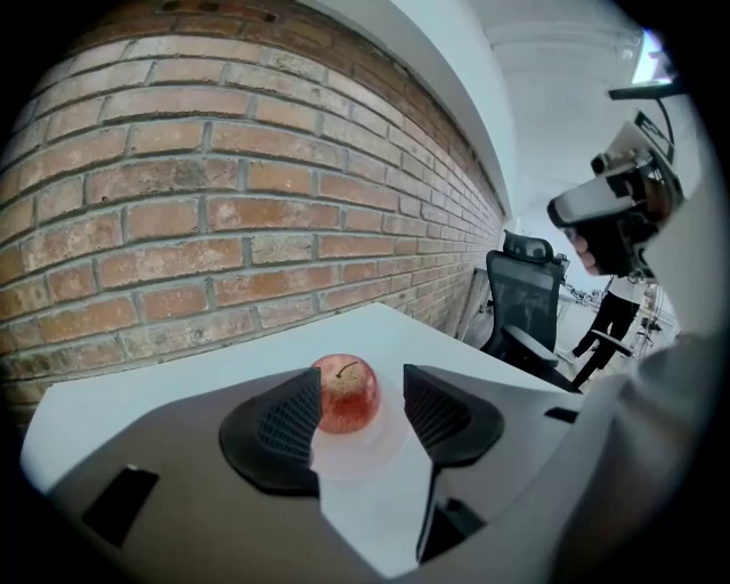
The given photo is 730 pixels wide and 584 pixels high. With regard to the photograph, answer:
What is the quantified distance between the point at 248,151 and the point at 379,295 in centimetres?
43.0

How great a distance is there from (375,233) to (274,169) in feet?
0.840

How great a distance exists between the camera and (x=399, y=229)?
0.461 metres

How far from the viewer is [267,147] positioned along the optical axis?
198mm

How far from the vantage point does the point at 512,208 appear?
1.560 metres

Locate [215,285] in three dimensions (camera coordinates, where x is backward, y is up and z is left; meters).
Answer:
(-0.211, 0.005, 0.223)

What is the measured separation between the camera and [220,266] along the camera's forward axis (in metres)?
0.211

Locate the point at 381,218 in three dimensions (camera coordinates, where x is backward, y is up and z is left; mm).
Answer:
(-401, 173, -44)

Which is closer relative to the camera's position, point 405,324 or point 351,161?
point 351,161

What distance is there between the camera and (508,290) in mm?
705

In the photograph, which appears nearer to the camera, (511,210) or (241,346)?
(241,346)

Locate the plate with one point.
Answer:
[362, 459]

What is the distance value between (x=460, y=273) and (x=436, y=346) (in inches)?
32.33

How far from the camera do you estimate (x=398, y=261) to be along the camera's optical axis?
0.499 metres

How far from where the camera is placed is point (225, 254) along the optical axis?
8.32 inches

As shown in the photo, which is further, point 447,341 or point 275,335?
point 447,341

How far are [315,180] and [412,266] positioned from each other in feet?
1.311

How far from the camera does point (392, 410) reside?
189mm

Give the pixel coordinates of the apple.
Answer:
[346,394]
